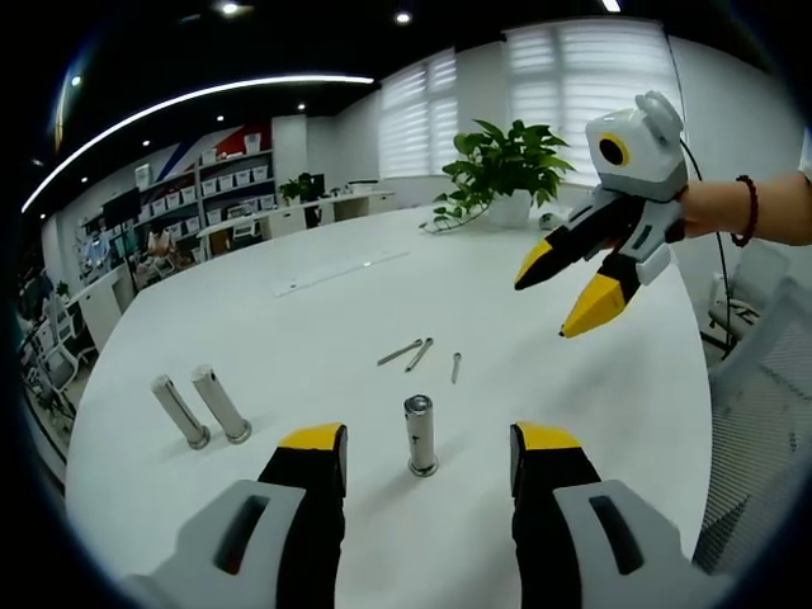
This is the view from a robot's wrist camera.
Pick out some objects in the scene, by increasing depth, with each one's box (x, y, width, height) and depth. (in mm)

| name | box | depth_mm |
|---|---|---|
| silver metal cylinder | [403, 395, 36, 82] | 120 |
| silver metal cylinder | [192, 364, 59, 80] | 155 |
| green potted plant | [434, 121, 139, 109] | 686 |
| white window blind | [378, 49, 79, 130] | 3015 |
| white storage bin | [218, 174, 17, 18] | 3406 |

